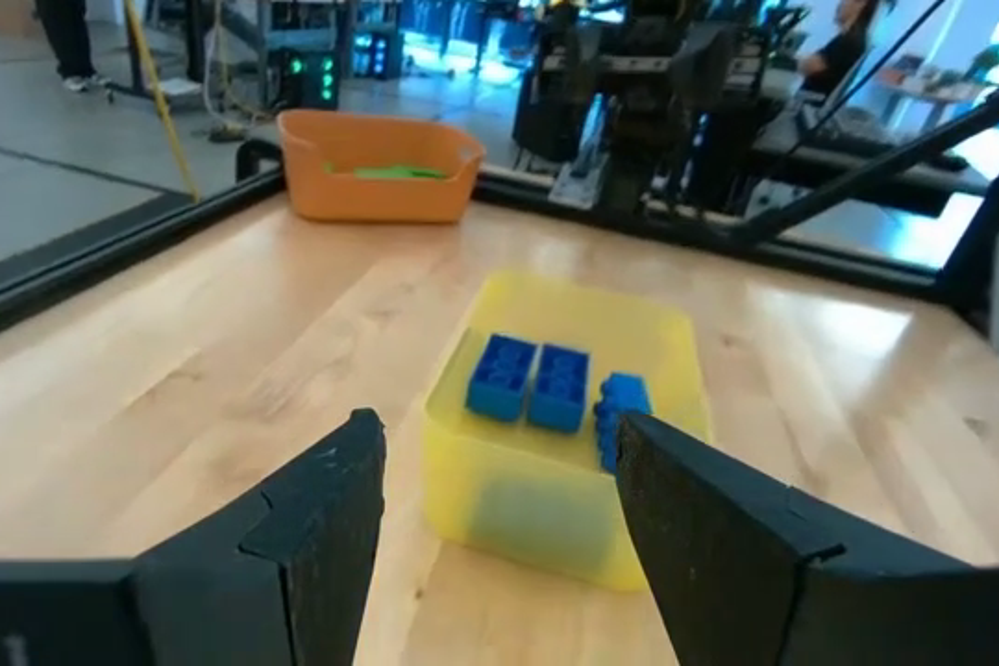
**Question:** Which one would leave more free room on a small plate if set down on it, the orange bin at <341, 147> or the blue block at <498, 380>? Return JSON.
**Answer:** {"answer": "the blue block"}

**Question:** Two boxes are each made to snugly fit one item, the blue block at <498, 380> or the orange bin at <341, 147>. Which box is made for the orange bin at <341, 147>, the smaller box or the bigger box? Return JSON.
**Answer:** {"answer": "the bigger box"}

